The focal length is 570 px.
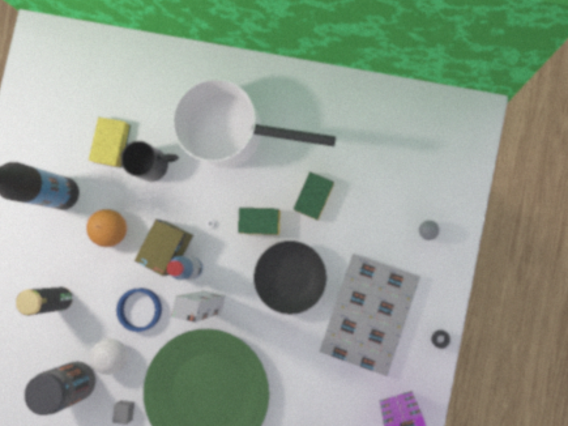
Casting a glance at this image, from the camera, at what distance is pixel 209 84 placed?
118.2 centimetres

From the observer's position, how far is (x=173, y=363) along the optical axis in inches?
47.52

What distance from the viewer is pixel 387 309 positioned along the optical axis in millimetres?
1154

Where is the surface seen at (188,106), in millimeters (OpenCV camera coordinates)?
(-201, -226, 1218)

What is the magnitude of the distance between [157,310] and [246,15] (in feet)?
2.04

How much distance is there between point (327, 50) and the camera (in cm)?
115.3

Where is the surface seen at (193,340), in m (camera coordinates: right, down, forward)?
(-0.189, 0.269, 1.199)

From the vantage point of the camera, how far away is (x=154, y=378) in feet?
3.94

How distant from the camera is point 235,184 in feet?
4.05

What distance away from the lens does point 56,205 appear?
48.10 inches

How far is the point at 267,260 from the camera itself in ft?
3.91

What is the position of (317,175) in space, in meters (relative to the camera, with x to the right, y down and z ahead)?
(0.072, -0.078, 1.188)

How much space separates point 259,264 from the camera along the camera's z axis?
118.1cm

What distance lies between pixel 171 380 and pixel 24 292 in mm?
346

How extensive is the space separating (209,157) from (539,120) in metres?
1.26
